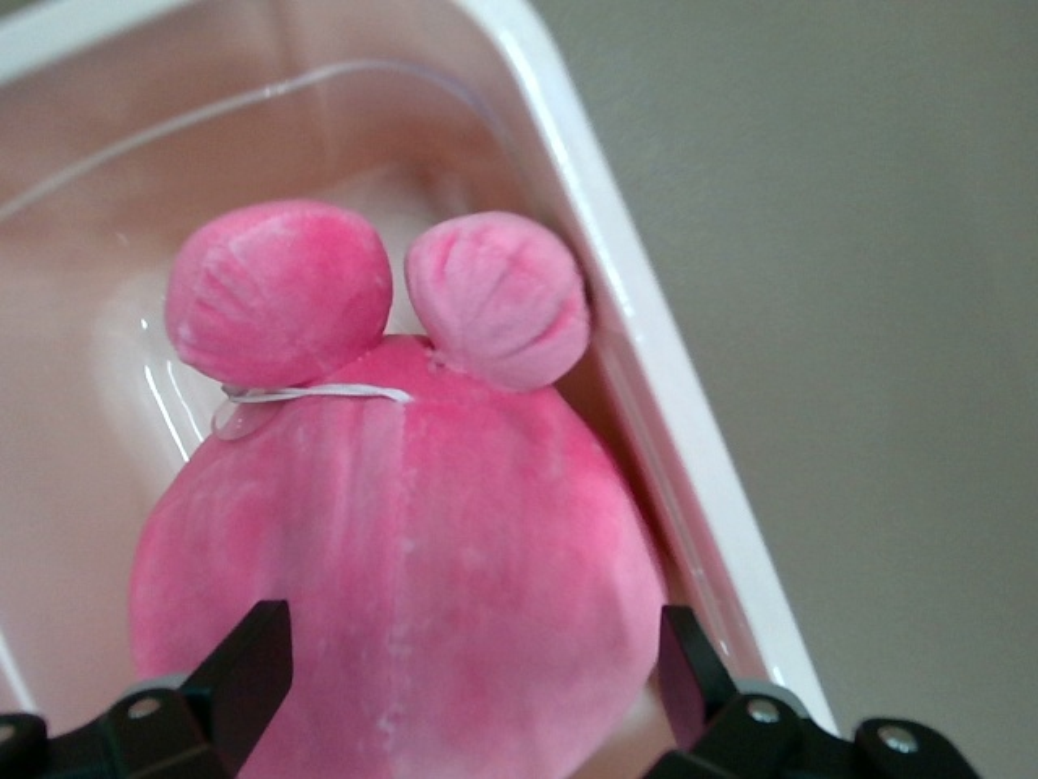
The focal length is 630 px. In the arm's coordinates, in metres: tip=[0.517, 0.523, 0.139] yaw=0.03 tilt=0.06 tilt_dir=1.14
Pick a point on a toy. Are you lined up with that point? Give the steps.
Toy: pixel (407, 537)
Going straight down, the gripper lands at: (482, 605)
Error right in the image ≈ -0.020 m
Error up in the image ≈ 0.019 m
Image right, in the arm's axes = (cos(yaw), sin(yaw)) = (cos(0.03), sin(0.03)) = (1.000, 0.030)
Image up, in the arm's axes = (-sin(yaw), cos(yaw)) = (-0.030, 1.000)
Move = error right × image right + error up × image up = -0.020 × (1.000, 0.030) + 0.019 × (-0.030, 1.000) = (-0.021, 0.018) m
Target = tip + move = (0.517, 0.523) + (-0.021, 0.018) = (0.496, 0.541) m
Distance to move = √((-0.021)² + 0.018²) = 0.028 m
Lined up (within 0.02 m)? 0.028 ≥ 0.02, so no
